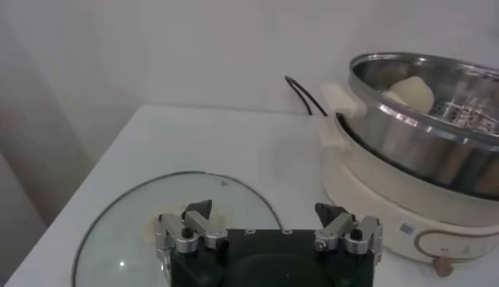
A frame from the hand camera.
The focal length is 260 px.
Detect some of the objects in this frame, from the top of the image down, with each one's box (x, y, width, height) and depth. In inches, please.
metal steamer pot: [336, 53, 163, 147], 10.5 in
black power cord: [285, 76, 42, 40], 25.8 in
white electric cooker: [319, 81, 180, 183], 13.0 in
glass pot lid: [72, 172, 209, 115], 13.7 in

